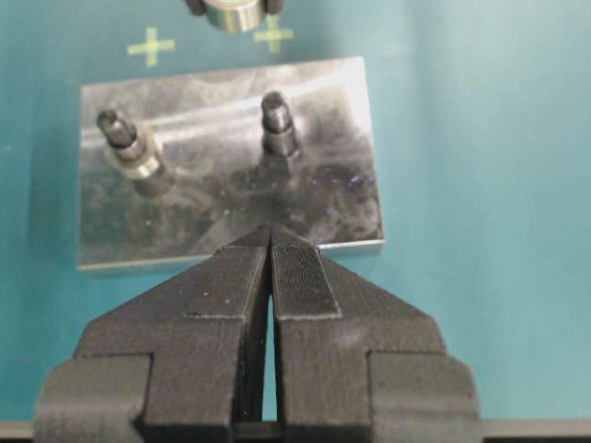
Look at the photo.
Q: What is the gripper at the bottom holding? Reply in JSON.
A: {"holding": null}
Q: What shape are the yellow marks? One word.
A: Cross
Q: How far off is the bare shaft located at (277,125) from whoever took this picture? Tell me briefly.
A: The bare shaft located at (277,125) sits 25.1 cm from the camera.
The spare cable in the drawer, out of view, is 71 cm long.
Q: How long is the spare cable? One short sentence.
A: The spare cable is 71 cm long.
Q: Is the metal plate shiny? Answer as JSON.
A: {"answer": "yes"}
